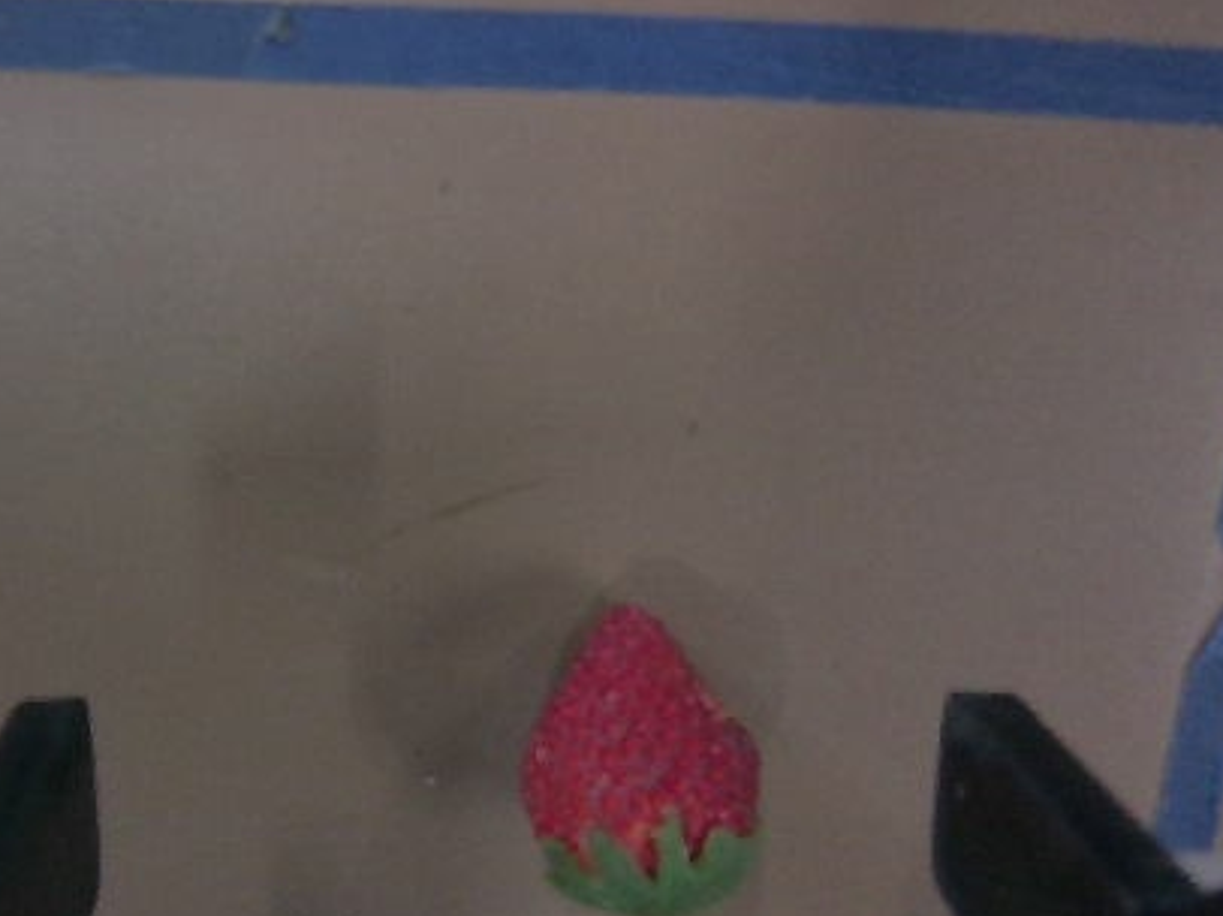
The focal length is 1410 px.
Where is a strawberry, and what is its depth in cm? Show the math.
Position in the image: (643, 772)
Edge pixels: (641, 610), (641, 914)
Span in pixels = 914 - 610 = 304 px
Real span ≈ 4.0 cm
Distance from the camera = focal length · real span / span in pixels = 1410 · 4.0 / 304 = 18.6 cm
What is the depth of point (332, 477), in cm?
19.6
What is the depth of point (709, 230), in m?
0.19
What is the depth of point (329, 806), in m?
0.21
